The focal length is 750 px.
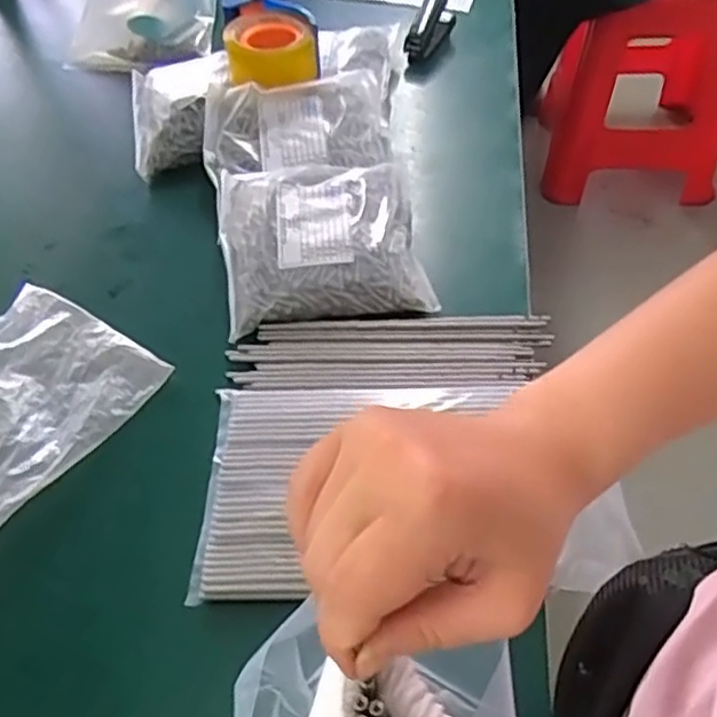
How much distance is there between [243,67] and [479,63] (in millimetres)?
295

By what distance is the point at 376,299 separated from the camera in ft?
2.218

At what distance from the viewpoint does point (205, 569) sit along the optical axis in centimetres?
54.7

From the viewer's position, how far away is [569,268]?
167.5cm

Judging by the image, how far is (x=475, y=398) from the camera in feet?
2.027

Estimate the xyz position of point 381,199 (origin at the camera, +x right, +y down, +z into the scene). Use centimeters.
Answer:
(2.3, -15.2, 72.3)

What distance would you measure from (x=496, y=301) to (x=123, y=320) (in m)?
0.354

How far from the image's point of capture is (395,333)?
0.664m

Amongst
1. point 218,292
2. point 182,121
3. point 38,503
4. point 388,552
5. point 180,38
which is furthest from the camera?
point 180,38

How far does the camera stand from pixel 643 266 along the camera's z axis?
5.450 feet

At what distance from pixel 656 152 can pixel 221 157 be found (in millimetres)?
1333

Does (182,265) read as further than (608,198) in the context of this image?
No

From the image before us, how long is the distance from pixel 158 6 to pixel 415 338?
1.926 feet

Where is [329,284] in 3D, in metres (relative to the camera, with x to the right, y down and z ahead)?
(-0.026, -0.066, 0.673)

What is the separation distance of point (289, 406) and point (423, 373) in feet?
0.387

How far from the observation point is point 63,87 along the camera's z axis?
1.086 m

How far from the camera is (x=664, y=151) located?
1.743m

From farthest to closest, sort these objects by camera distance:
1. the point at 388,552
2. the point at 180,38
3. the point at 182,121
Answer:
the point at 180,38 > the point at 182,121 > the point at 388,552

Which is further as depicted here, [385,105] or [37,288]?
[385,105]

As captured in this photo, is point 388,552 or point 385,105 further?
point 385,105

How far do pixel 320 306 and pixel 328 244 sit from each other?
0.059m

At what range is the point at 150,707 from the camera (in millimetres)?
509

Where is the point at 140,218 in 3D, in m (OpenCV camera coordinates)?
(-0.230, -0.148, 0.796)
